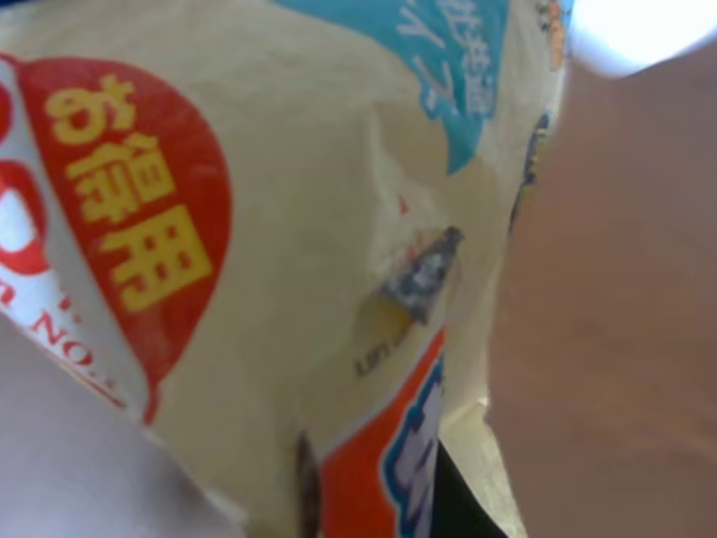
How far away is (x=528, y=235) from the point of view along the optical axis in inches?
9.19

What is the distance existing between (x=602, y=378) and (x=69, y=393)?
0.800 ft

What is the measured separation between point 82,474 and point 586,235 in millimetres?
243

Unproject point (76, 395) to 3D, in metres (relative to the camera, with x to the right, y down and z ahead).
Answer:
(-0.092, 0.041, 0.161)

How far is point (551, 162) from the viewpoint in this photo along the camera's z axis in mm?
240

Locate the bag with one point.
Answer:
(268, 301)

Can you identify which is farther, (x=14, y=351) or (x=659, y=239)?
(x=659, y=239)

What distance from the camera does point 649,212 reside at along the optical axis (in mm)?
267

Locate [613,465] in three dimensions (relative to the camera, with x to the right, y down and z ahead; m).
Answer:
(0.139, 0.107, 0.258)

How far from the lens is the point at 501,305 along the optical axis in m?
0.227

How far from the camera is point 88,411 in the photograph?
16.3 centimetres

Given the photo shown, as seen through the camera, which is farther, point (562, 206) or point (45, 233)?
point (562, 206)

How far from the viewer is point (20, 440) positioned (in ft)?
0.509

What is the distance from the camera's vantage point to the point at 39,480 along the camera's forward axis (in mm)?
157

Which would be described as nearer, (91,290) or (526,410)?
(91,290)

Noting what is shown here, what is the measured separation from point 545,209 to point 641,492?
17.1cm

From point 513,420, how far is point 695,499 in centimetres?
15.6

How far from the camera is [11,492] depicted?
154mm
